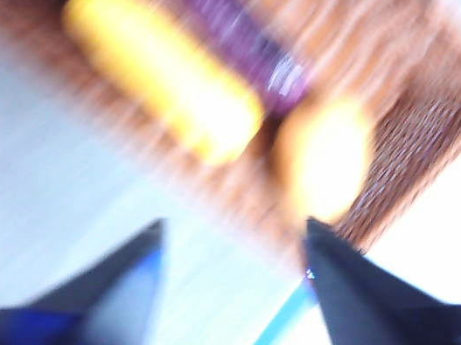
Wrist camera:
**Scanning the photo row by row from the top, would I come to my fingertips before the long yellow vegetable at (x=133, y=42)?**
No.

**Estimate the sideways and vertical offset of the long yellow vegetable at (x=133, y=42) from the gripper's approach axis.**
The gripper should go 6.7cm left and 4.6cm up.

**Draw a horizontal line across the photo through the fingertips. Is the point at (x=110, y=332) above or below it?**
In the photo, the point at (x=110, y=332) is below the fingertips.

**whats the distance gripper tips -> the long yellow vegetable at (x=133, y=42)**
My estimate: 17.8cm.

